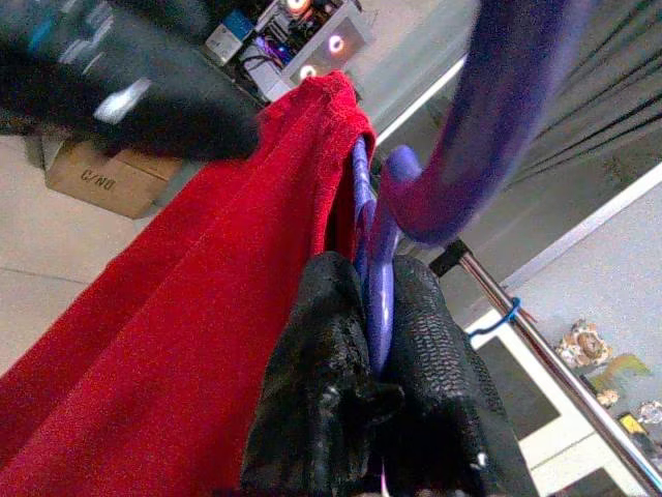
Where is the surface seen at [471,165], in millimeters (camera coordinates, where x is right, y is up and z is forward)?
(20, 11, 60)

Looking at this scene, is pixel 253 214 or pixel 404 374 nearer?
pixel 404 374

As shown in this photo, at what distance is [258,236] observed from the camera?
0.475 feet

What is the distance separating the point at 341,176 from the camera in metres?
0.121

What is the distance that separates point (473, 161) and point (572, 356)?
1.367 m

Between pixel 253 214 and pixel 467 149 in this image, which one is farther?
pixel 253 214

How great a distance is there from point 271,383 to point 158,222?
0.556 ft

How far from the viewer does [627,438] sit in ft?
1.238

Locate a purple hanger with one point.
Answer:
[382, 280]

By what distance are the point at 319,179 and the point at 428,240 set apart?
0.207 ft

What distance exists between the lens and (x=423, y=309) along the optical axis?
67 mm

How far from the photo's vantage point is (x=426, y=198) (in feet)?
0.205

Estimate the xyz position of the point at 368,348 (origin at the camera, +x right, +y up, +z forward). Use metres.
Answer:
(0.006, -0.016, 0.065)

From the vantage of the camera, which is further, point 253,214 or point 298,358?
point 253,214

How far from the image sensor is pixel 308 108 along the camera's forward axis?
169 mm

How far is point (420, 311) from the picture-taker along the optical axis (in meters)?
0.067

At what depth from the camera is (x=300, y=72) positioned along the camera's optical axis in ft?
4.541
